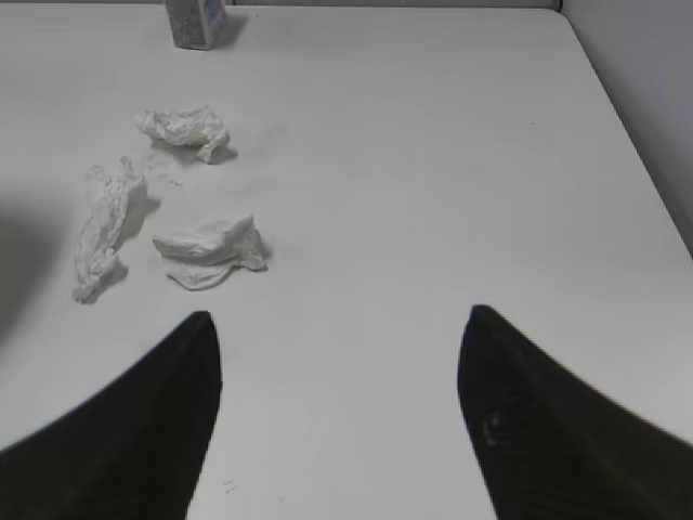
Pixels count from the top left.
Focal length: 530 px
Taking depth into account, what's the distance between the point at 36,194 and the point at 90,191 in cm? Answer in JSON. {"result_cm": 4.6}
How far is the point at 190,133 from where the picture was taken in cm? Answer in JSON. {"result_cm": 44.8}
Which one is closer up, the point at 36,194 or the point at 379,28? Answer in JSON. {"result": "point at 36,194"}
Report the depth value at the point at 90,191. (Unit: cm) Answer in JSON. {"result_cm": 43.1}
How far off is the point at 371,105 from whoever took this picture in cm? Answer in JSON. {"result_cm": 50.8}
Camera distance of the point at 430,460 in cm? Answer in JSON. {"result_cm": 30.9}
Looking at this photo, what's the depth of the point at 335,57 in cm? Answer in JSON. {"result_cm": 55.5}
